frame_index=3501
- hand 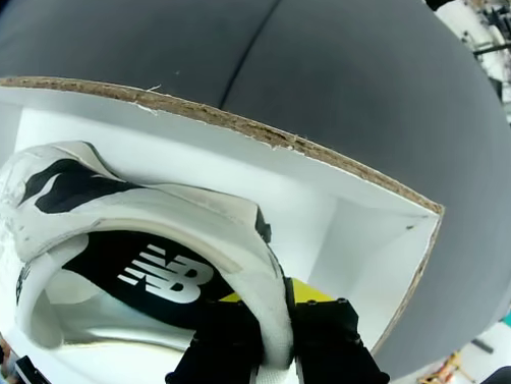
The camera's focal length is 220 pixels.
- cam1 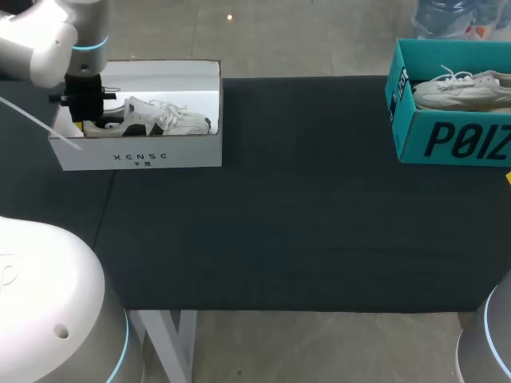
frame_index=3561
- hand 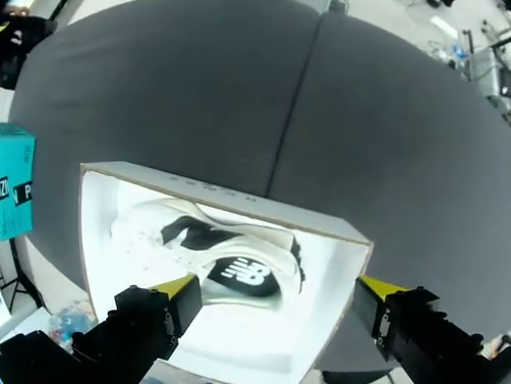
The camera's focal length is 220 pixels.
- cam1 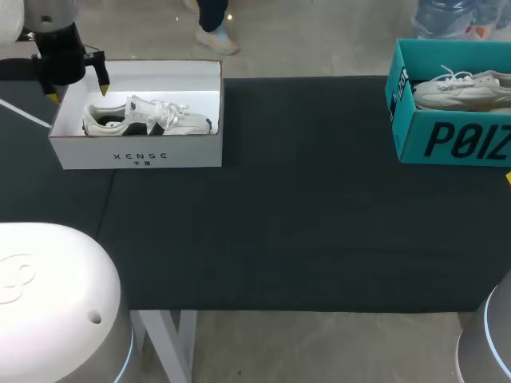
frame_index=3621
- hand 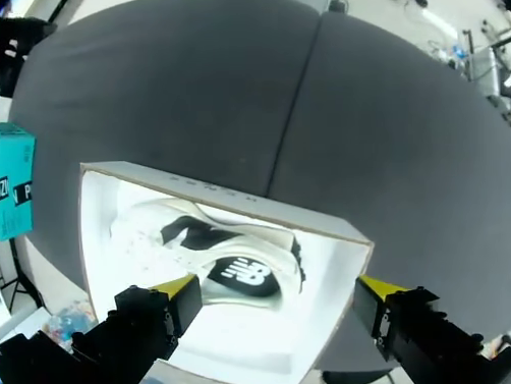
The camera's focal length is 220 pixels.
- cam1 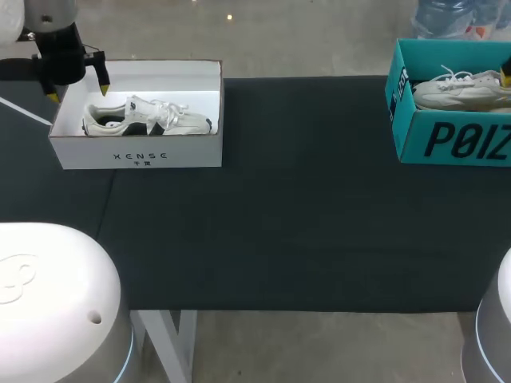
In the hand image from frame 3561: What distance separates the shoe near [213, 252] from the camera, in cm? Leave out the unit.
22.1
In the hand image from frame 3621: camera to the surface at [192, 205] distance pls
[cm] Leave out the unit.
29.7
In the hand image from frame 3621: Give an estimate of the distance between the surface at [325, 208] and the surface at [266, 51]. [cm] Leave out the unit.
25.3
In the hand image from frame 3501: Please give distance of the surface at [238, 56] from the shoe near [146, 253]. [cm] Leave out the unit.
15.8
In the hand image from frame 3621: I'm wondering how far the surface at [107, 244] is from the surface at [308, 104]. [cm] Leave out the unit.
39.7
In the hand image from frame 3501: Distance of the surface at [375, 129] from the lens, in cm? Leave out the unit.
17.2
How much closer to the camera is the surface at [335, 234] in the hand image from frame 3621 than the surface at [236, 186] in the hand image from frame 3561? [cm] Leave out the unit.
10.7
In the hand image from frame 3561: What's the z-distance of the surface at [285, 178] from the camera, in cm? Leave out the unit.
29.5
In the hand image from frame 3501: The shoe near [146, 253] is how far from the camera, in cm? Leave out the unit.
11.2
